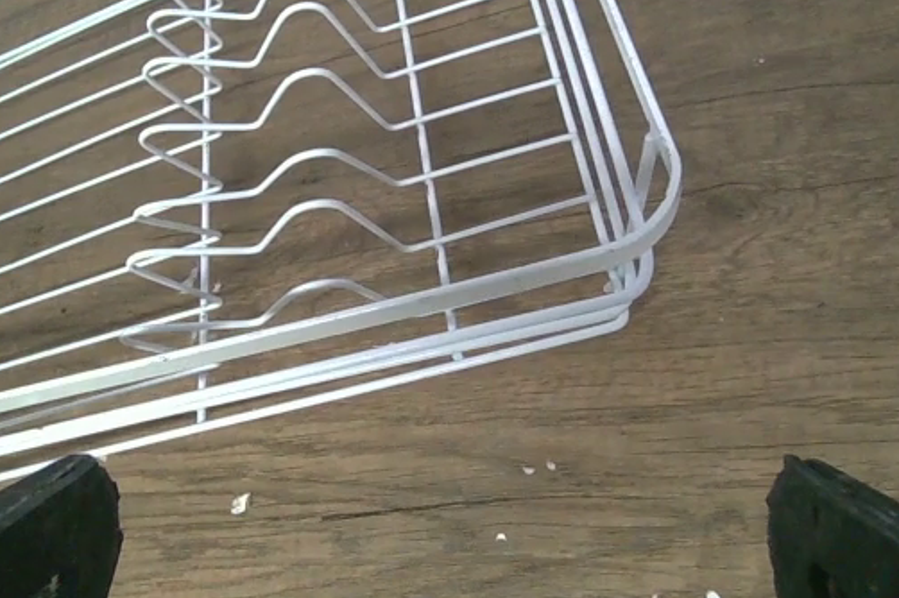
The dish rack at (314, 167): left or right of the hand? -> left
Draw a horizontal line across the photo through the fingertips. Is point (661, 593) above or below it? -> below
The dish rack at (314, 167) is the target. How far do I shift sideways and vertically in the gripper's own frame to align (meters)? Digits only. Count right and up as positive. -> (-0.063, -0.038)
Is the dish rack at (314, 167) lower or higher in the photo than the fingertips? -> higher
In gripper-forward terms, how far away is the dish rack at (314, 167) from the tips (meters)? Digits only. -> 0.257
